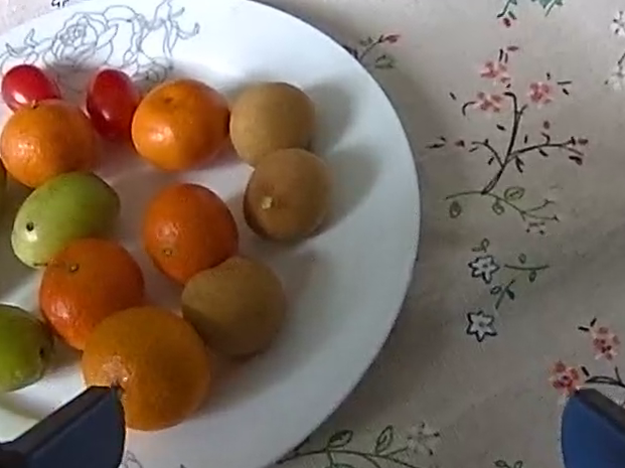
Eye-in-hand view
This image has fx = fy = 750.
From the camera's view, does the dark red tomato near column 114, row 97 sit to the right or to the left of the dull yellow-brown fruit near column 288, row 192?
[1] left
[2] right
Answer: [1] left
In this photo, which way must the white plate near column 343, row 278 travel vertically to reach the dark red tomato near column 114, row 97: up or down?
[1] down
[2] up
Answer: [2] up
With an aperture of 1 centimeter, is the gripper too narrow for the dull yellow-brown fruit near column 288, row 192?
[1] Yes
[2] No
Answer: [1] Yes
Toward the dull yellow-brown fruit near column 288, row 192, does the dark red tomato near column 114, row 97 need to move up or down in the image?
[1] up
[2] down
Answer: [2] down
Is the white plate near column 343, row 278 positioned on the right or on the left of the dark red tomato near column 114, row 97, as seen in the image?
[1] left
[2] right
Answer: [2] right
